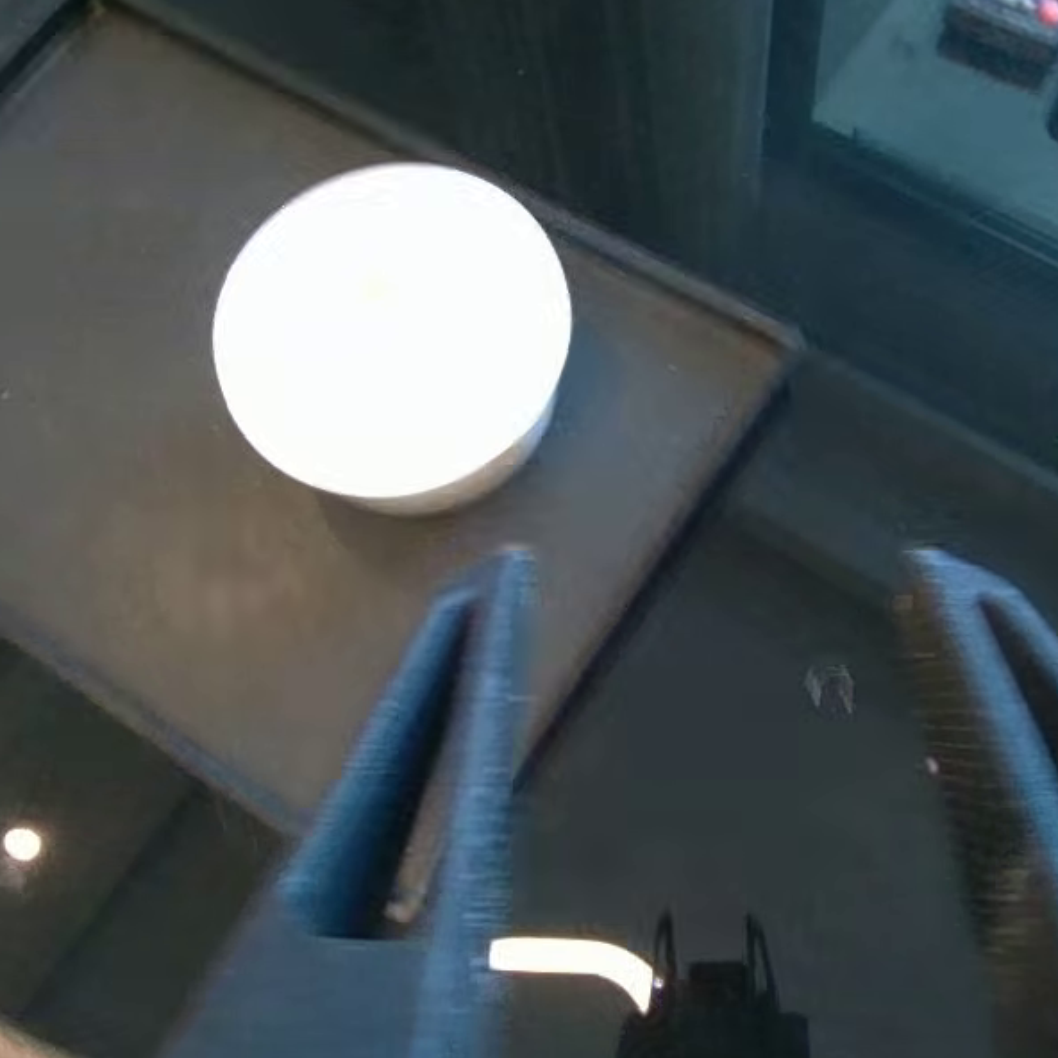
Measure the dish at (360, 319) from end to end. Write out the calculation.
Physical size ~ 12.4 cm
Edge pixels: (230, 269), (555, 394)
Apparent size = sqrt((555 - 230)**2 + (394 - 269)**2) = 348 px
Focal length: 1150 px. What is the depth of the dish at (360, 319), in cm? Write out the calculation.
Depth = focal length * physical size / apparent size = 1150 * 12.4 / 348 = 41.0 cm
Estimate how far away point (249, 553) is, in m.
0.416
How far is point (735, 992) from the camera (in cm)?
36.3
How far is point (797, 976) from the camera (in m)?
0.363
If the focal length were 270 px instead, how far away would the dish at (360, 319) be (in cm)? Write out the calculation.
Depth = focal length * physical size / apparent size = 270 * 12.4 / 348 = 9.6 cm
